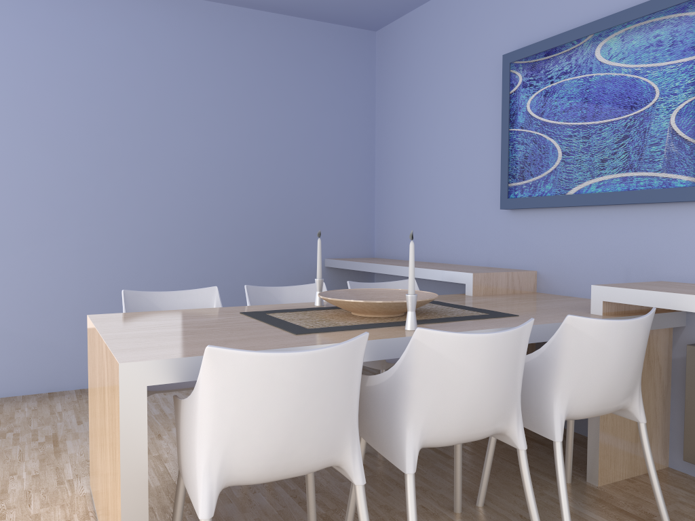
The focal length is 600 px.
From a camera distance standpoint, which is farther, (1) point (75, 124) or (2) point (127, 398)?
(1) point (75, 124)

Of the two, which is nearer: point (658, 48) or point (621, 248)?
point (658, 48)

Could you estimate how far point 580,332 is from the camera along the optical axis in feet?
6.45

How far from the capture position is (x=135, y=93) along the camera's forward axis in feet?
13.4

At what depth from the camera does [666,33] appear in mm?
2620

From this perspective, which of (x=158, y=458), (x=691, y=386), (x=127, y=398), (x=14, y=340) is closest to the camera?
(x=127, y=398)

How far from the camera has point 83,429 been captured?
3211mm

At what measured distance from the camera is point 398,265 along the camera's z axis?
153 inches

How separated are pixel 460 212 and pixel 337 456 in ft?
8.68

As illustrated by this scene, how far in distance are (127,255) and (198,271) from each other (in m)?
0.50

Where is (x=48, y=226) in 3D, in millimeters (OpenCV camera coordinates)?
(-1928, -221, 3882)

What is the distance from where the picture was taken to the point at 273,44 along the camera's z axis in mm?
4528

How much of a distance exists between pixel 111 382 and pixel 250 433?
0.50 m

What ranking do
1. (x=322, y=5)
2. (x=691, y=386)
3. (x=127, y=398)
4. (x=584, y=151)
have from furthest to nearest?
(x=322, y=5) > (x=584, y=151) > (x=691, y=386) > (x=127, y=398)

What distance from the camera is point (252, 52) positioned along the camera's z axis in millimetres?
4459

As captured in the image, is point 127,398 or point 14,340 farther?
point 14,340

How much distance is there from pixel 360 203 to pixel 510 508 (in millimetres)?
3032

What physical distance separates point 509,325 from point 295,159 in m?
2.83

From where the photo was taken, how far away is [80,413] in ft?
11.4

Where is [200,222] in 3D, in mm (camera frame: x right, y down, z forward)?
(-1059, -271, 4337)

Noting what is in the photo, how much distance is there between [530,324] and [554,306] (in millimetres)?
973

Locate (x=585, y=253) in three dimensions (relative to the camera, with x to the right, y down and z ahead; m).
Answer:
(1.23, -0.04, 3.11)

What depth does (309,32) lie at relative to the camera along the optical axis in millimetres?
4659
